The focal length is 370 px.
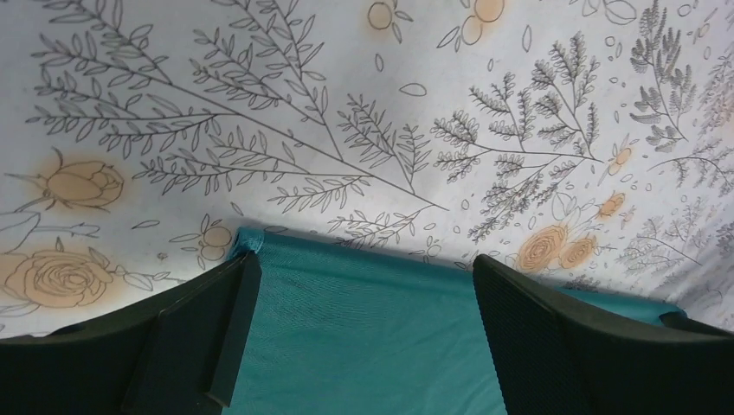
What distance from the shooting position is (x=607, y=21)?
0.15 m

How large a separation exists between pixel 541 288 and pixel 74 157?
0.459 ft

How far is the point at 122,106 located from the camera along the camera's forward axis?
4.18 inches

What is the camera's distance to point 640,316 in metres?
0.37

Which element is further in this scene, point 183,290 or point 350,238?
point 350,238

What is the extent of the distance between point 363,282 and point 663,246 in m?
0.27

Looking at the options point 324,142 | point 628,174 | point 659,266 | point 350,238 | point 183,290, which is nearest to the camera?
point 183,290

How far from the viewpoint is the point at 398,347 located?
23.1 centimetres

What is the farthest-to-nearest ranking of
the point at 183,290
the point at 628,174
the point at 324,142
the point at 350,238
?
the point at 628,174 → the point at 350,238 → the point at 324,142 → the point at 183,290

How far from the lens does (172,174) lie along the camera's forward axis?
0.400 ft

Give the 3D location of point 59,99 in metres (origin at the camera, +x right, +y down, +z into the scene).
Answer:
(-0.084, -0.030, 0.100)

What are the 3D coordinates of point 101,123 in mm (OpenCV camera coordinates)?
(-77, -26, 106)

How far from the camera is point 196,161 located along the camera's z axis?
4.82 inches

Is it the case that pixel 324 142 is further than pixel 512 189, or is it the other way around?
pixel 512 189

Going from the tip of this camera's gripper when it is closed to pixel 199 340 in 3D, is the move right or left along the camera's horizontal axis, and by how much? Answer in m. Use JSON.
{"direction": "left", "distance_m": 0.042}

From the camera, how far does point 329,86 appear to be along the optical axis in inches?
4.95

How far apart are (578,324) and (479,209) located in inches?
4.63

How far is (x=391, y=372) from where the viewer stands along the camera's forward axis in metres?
0.25

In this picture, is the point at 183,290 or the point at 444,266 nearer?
the point at 183,290

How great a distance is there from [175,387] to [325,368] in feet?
0.46

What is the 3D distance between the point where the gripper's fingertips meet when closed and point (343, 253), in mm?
22

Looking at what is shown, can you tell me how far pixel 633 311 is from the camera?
0.35m

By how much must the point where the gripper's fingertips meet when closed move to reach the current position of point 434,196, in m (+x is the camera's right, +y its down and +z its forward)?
(0.033, -0.026, 0.023)

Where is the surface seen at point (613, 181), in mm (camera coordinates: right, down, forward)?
(148, -18, 223)

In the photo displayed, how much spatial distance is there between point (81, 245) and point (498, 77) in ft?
0.54

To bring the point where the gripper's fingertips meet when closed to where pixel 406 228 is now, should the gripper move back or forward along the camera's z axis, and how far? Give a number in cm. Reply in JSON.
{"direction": "forward", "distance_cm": 2.8}

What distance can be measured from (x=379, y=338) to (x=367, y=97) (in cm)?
14.4
